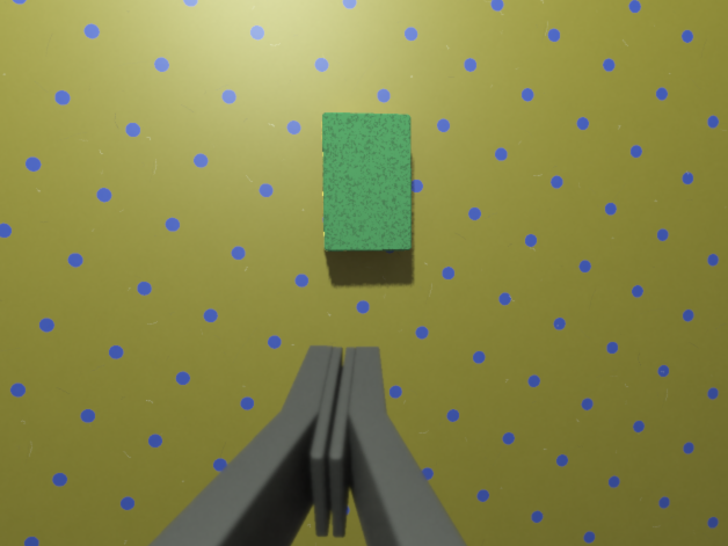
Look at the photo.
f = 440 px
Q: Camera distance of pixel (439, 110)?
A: 35.7cm
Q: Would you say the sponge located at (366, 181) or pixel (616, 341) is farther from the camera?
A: pixel (616, 341)
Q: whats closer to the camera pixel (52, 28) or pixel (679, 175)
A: pixel (52, 28)
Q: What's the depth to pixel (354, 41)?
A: 34.8cm
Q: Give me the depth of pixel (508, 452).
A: 37.7cm
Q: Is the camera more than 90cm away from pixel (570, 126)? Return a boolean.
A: false
